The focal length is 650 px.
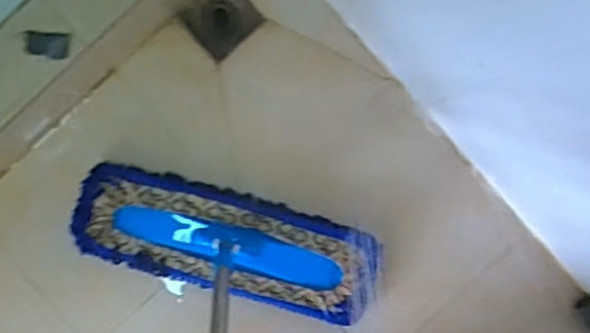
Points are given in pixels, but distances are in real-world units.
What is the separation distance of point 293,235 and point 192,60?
31.1 centimetres

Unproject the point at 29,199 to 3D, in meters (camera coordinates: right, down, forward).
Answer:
(-0.398, 0.050, 0.947)

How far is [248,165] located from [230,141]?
4.8 cm

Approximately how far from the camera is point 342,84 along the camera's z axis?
1.020m

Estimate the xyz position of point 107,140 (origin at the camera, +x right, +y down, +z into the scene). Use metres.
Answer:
(-0.284, -0.040, 0.969)

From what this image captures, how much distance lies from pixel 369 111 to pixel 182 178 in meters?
0.307

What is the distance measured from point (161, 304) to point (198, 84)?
344mm

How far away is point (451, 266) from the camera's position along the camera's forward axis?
3.365 ft

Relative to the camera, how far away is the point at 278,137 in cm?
102.3

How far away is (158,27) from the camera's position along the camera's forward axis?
0.994 meters

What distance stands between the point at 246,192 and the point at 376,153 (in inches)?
8.24

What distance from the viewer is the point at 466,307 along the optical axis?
3.357 ft

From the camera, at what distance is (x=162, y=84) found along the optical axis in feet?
3.254

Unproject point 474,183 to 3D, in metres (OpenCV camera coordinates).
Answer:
(0.272, 0.026, 1.017)

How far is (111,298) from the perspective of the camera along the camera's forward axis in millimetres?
974

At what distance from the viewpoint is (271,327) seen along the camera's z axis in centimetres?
96.8

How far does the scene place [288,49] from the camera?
101.8cm

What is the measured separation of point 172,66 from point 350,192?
33.8 centimetres
